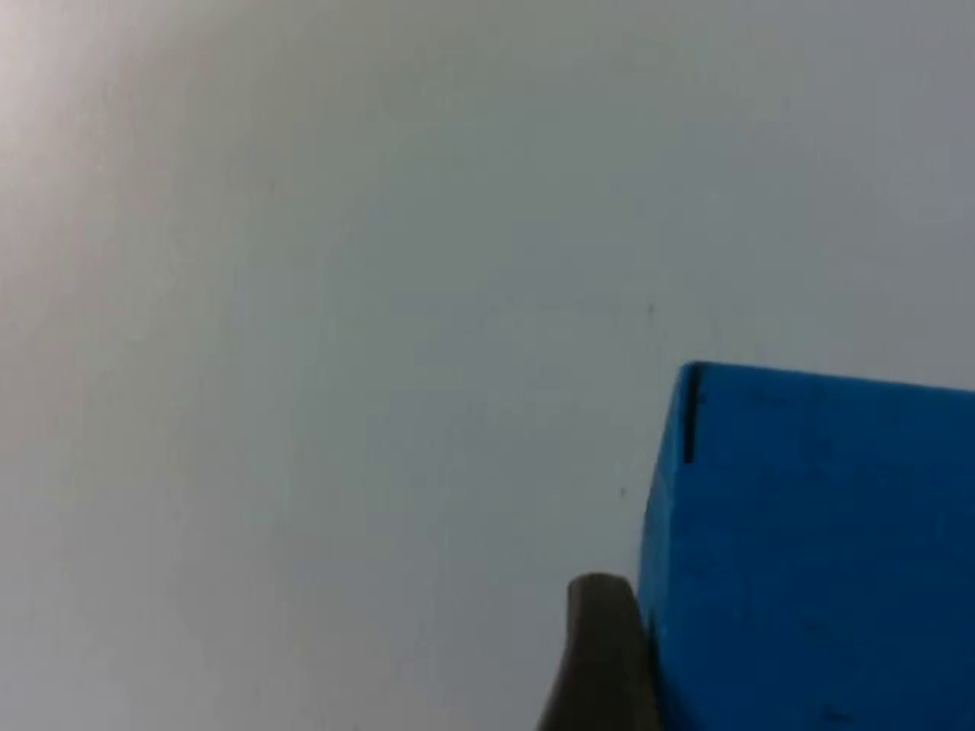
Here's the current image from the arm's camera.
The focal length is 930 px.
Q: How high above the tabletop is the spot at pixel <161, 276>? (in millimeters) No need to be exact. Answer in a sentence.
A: The spot at pixel <161, 276> is 0 mm above the tabletop.
